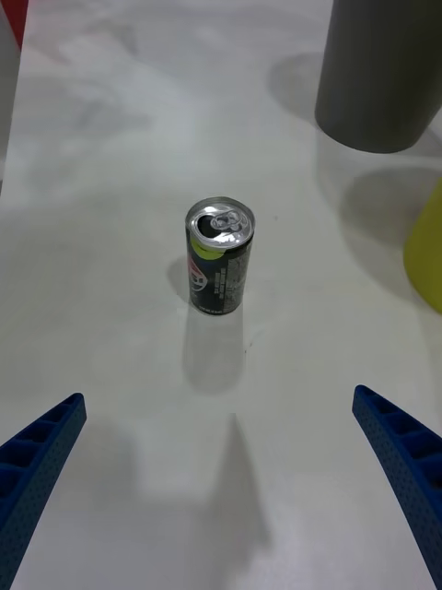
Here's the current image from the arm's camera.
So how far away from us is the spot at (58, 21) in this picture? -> The range from the camera to the spot at (58, 21) is 63.5 centimeters.
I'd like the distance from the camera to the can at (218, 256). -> Measured from the camera, the can at (218, 256) is 26.3 centimeters away.
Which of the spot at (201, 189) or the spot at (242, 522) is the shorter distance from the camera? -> For the spot at (201, 189) versus the spot at (242, 522), closer to the camera is the spot at (242, 522).
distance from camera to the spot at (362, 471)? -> The spot at (362, 471) sits 27.4 centimeters from the camera.
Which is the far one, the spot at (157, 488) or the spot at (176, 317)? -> Of the spot at (157, 488) and the spot at (176, 317), the more distant from the viewpoint is the spot at (176, 317).
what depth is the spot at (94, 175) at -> The distance between the lens and the spot at (94, 175) is 43.3 centimeters.
